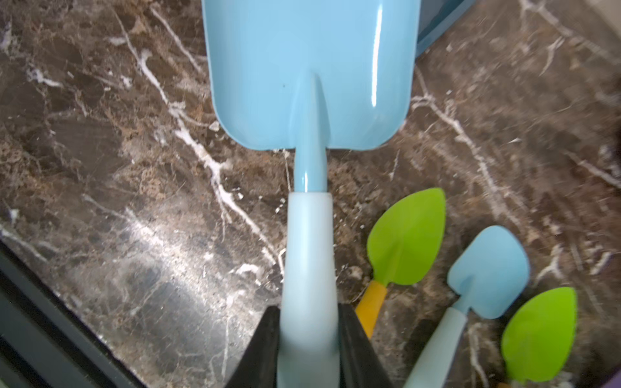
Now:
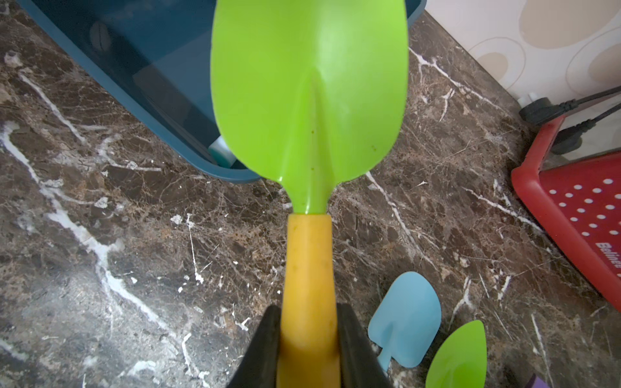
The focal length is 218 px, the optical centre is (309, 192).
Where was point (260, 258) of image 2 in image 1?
[346, 193]
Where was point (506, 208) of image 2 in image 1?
[613, 178]
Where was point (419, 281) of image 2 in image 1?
[505, 238]
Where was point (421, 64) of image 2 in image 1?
[524, 9]
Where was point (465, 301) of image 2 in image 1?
[552, 268]
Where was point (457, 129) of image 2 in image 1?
[561, 85]
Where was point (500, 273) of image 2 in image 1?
[596, 247]
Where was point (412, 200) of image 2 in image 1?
[501, 157]
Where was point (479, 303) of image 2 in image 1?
[568, 274]
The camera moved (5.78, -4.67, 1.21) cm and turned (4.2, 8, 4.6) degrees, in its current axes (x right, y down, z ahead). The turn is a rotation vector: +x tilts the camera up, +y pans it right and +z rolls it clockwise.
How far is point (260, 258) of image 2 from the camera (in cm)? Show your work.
Same point in image 1: (346, 193)
Lens distortion: small
With the camera's turn undone = (346, 193) rotated by (-4.2, -8, -4.6) degrees = (316, 207)
Shift in x = 316 - 260 = 56 px
Pixels from centre = 316 - 309 = 7 px
Depth = (focal length · move right - pixels from centre · move ahead) / shift = (218 · 5.78 - 7 · 1.21) / 56 = (1260.04 - 8.47) / 56 = 1251.57 / 56 = 22.3 cm
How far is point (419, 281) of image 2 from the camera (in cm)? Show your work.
Same point in image 1: (505, 238)
Lens distortion: small, but non-square pixels can throw off triangulation
Estimated depth ≈ 24.8 cm
